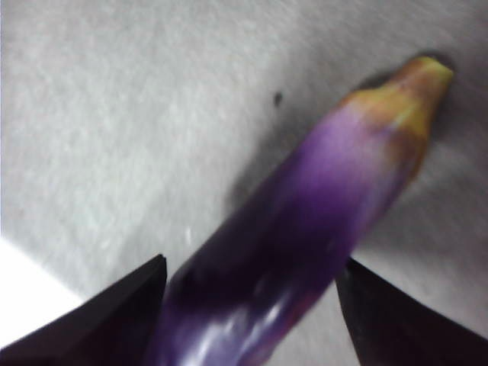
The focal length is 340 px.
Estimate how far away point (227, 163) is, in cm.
13.5
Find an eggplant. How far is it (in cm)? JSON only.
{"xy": [236, 297], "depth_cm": 9.2}
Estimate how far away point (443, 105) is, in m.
0.104
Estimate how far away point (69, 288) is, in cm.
19.4
